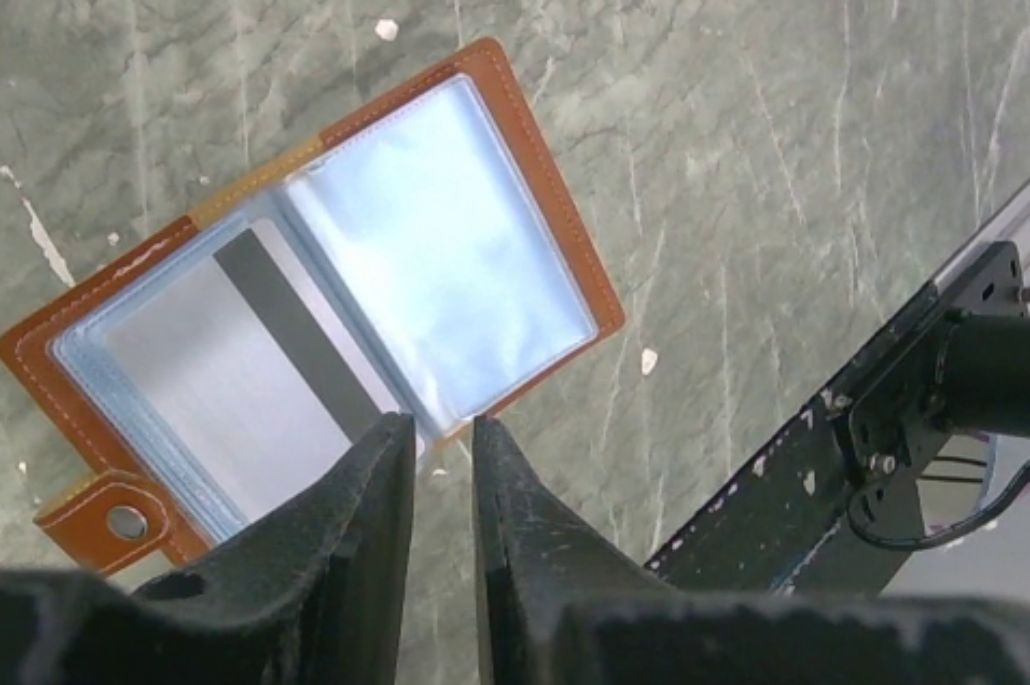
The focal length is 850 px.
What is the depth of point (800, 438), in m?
0.397
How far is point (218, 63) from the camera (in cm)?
23.0
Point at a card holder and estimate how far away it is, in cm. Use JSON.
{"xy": [404, 263], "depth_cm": 24.5}
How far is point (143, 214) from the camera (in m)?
0.220
